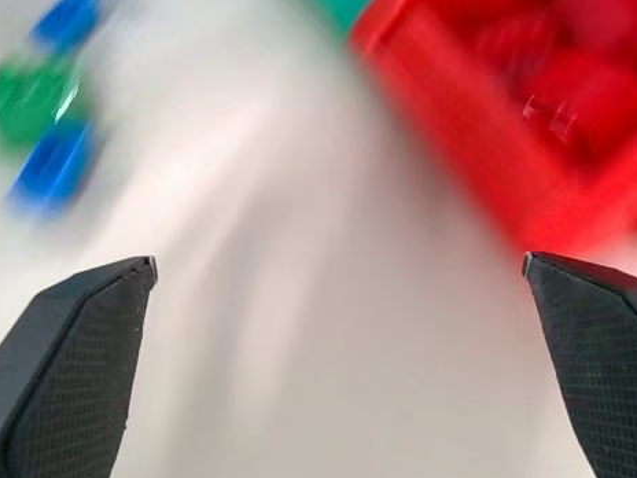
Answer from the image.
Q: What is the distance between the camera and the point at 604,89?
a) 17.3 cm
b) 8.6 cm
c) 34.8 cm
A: a)
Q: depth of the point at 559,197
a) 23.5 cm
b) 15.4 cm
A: b)
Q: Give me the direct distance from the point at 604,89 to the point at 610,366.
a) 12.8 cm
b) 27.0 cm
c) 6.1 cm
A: a)
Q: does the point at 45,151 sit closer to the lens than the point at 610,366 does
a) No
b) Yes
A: a)
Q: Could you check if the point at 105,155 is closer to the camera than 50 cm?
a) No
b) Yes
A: b)
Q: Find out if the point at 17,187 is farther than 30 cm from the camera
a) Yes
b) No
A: b)
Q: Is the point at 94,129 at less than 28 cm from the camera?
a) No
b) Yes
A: b)
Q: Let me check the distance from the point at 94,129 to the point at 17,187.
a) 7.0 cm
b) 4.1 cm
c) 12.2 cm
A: b)
